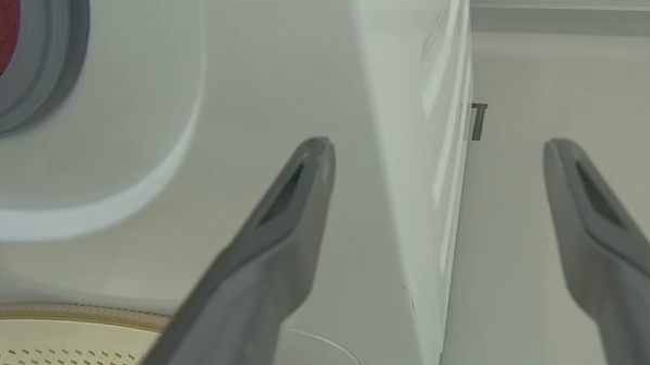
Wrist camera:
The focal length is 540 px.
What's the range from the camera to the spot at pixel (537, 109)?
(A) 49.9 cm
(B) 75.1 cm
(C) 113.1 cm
B
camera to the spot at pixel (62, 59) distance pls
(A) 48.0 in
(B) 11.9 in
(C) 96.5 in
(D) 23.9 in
B
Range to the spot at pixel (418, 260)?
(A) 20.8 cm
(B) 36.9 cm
B
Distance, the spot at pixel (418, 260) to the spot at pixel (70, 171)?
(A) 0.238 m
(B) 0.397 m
A
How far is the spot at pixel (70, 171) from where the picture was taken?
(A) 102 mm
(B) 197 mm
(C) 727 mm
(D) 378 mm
D
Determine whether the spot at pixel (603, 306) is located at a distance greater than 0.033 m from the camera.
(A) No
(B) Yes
B
